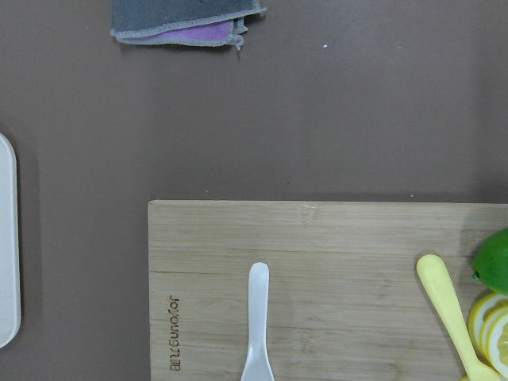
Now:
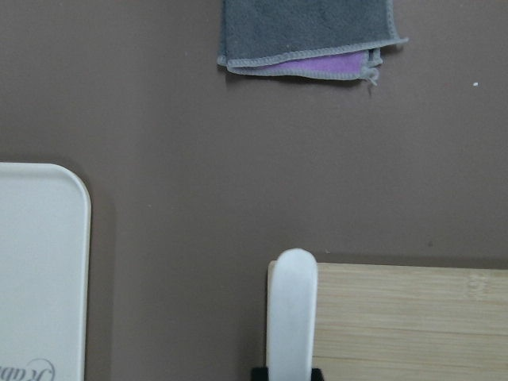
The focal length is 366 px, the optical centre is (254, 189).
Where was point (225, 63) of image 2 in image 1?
[115, 35]
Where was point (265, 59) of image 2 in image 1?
[148, 30]
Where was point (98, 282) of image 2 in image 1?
[25, 218]
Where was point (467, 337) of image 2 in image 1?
[301, 256]
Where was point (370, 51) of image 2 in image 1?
[234, 21]
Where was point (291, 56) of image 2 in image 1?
[169, 27]
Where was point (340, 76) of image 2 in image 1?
[209, 43]
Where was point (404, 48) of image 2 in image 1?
[267, 16]
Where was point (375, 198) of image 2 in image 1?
[240, 147]
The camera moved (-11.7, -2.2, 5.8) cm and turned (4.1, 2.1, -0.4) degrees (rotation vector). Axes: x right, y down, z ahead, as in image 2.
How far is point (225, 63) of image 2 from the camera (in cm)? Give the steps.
Match in image 1: (115, 35)
Lens distortion: small
With the camera's turn undone = (115, 35) rotated by (-4.1, -2.1, 0.4) degrees = (104, 62)
Parallax in x = 104 - 225 = -121 px
Pixels from centre = 104 - 254 = -150 px
Depth = (focal length × move right - pixels from centre × move ahead) / parallax = (366 × (-11.7) - (-150) × 5.8) / (-121) = (-4282.2 - (-870)) / (-121) = -3412.2 / (-121) = 28.2 cm
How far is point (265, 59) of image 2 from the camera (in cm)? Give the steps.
Match in image 1: (148, 30)
Lens distortion: small
With the camera's turn undone = (148, 30) rotated by (-4.1, -2.1, 0.4) degrees = (138, 58)
Parallax in x = 138 - 265 = -127 px
Pixels from centre = 138 - 254 = -116 px
Depth = (focal length × move right - pixels from centre × move ahead) / parallax = (366 × (-11.7) - (-116) × 5.8) / (-127) = (-4282.2 - (-672.8)) / (-127) = -3609.4 / (-127) = 28.4 cm
